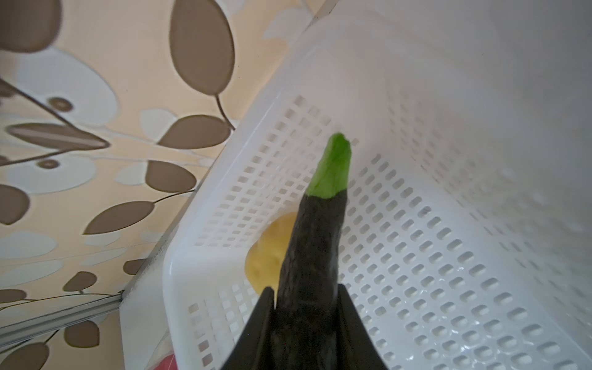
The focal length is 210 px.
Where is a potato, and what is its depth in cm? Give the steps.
Pixel: (266, 255)
Edge pixels: (256, 292), (275, 220)
Size in the image = sqrt((275 - 256)**2 + (292 - 220)**2) = 74 px
Actual size ~ 6.9 cm
Depth = focal length * actual size / size in the image = 210 * 6.9 / 74 = 19.6 cm
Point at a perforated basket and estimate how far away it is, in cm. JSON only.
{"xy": [465, 255], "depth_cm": 14.9}
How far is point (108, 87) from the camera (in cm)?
22.3
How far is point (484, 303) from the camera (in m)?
0.141
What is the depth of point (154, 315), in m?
0.450
